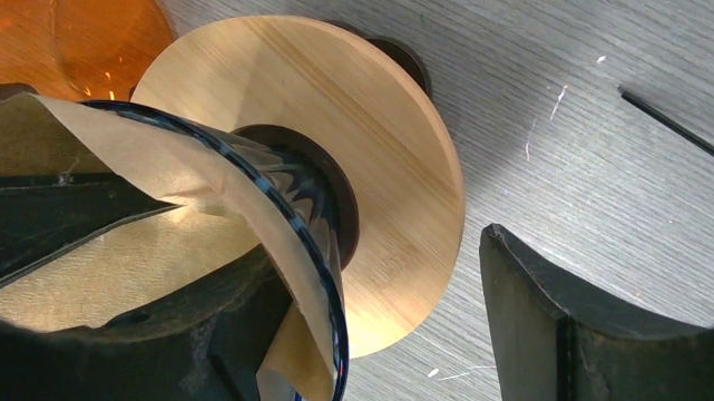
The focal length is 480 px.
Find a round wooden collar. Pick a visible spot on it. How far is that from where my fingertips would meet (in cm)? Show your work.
Where the fingertips would meet: pixel (396, 233), depth ≈ 14.9 cm
Round wooden collar: pixel (285, 71), depth ≈ 14.0 cm
Ahead = object depth - fingertip depth = 14.0 - 14.9 = -0.9 cm
Right of the fingertips ≈ -3.2 cm
Down from the fingertips ≈ -4.8 cm
Straight-line distance = √(ahead² + right² + down²) = √((-0.9)² + (-3.2)² + (-4.8)²) = 5.8 cm
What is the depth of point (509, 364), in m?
0.109
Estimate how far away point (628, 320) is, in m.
0.074
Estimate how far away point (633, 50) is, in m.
0.200
